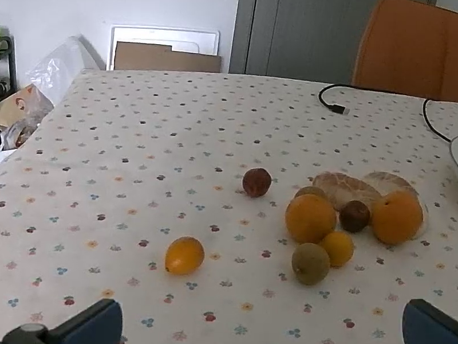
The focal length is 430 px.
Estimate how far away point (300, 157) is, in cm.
42.9
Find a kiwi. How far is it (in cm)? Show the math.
Position in the image: (310, 263)
Opposite edges: (310, 243), (310, 285)
Size in pixels = 285 - 243 = 42 px
True size ≈ 2.8 cm
Depth = focal length · true size / size in pixels = 430 · 2.8 / 42 = 28.7 cm
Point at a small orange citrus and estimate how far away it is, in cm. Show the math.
Position in the image: (184, 255)
Opposite edges: (165, 256), (204, 256)
Size in pixels = 204 - 165 = 39 px
True size ≈ 2.6 cm
Depth = focal length · true size / size in pixels = 430 · 2.6 / 39 = 28.7 cm
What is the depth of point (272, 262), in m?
0.298
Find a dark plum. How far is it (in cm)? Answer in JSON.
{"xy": [355, 216], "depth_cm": 33.4}
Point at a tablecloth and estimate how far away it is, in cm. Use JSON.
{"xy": [212, 140], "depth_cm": 43.0}
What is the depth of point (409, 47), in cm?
80.0
